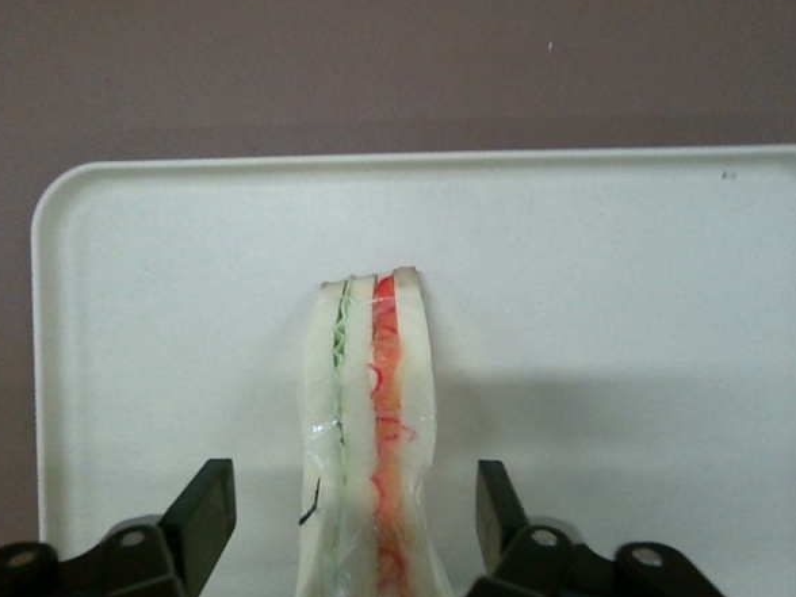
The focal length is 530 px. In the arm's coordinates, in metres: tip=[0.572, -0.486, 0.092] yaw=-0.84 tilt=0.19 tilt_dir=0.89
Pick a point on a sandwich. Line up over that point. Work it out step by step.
Sandwich: at (370, 451)
Going straight down, the gripper lands at: (367, 450)
Offset right in the image ~ 0.001 m
Offset up in the image ~ 0.000 m
Image right, in the arm's axes = (cos(yaw), sin(yaw)) = (cos(-0.84), sin(-0.84)) = (0.667, -0.745)
Image up, in the arm's axes = (-sin(yaw), cos(yaw)) = (0.745, 0.667)
Move = offset right * image right + offset up * image up = 0.001 * (0.667, -0.745) + 0.000 * (0.745, 0.667) = (0.001, -0.001) m
Goal = tip + move = (0.572, -0.486) + (0.001, -0.001) = (0.573, -0.487) m
Length of the move = sqrt(0.001**2 + (-0.001)**2) = 0.001 m
Already lined up (within 0.02 m)? 0.001 < 0.02, so yes
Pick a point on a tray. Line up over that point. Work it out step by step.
Tray: at (638, 329)
Going straight down, the gripper lands at: (367, 450)
Offset right in the image ~ 0.123 m
Offset up in the image ~ 0.043 m
Image right, in the arm's axes = (cos(yaw), sin(yaw)) = (cos(-0.84), sin(-0.84)) = (0.667, -0.745)
Image up, in the arm's axes = (-sin(yaw), cos(yaw)) = (0.745, 0.667)
Move = offset right * image right + offset up * image up = 0.123 * (0.667, -0.745) + 0.043 * (0.745, 0.667) = (0.114, -0.063) m
Goal = tip + move = (0.572, -0.486) + (0.114, -0.063) = (0.686, -0.549) m
Length of the move = sqrt(0.114**2 + (-0.063)**2) = 0.130 m
Already lined up (within 0.02 m)? 0.130 >= 0.02, so no
